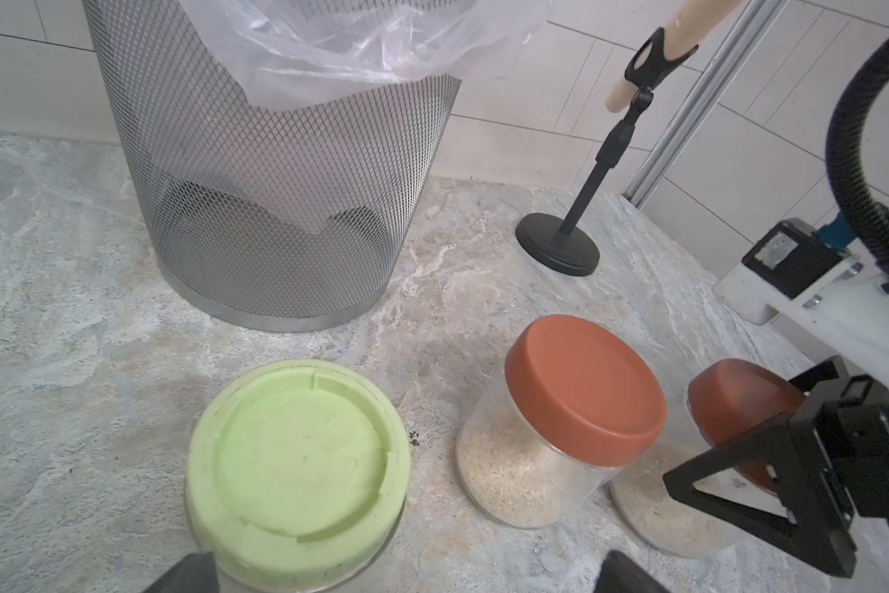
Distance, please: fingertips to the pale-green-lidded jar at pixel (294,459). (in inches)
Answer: 2.6 in.
